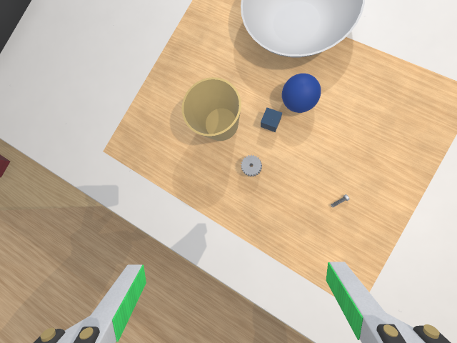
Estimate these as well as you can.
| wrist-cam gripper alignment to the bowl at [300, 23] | right 0.112 meters, then up 0.221 meters |
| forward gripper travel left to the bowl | 0.335 meters |
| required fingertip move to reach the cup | left 0.035 meters, then up 0.084 meters, then forward 0.294 meters |
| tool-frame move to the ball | right 0.096 meters, then up 0.106 meters, then forward 0.234 meters |
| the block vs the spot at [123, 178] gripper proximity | the block |
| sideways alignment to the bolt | right 0.161 meters |
